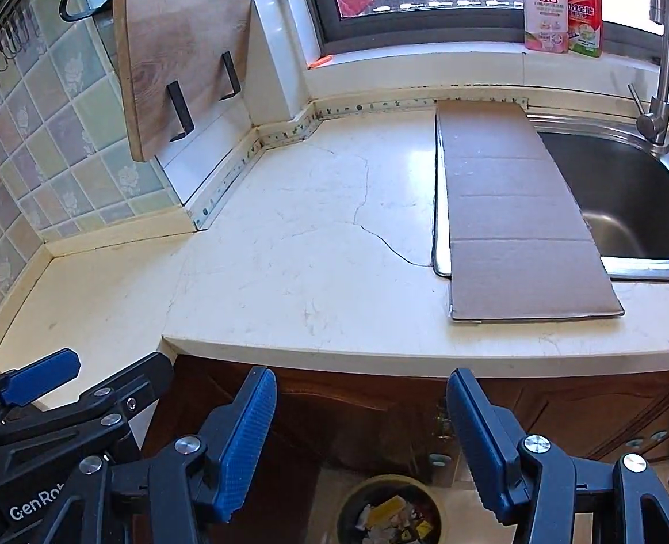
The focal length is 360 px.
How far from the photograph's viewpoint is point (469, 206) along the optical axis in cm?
42.2

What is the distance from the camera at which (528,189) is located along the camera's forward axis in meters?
0.419

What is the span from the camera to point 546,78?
571 mm

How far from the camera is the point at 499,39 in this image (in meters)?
0.636

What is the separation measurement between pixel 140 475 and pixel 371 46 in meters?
0.908

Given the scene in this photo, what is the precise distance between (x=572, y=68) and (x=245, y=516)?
46.10 inches

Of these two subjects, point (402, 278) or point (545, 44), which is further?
point (545, 44)

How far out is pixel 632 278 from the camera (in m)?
0.296

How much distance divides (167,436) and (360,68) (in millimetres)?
765

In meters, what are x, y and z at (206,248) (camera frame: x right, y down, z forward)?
(-0.195, -0.036, 0.518)

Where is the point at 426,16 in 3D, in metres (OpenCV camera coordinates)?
(0.208, -0.615, 0.671)

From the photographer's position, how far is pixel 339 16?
28.12 inches

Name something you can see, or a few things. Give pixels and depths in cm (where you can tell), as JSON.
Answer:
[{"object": "steel sink", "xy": [650, 204]}, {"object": "flat brown cardboard sheet", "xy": [511, 210], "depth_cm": 40.0}]

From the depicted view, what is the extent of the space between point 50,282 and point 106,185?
32.1 cm

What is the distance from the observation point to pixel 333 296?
39.0 cm

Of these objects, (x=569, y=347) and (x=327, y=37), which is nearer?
(x=569, y=347)

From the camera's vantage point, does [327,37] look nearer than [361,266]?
No

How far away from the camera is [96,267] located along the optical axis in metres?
0.600
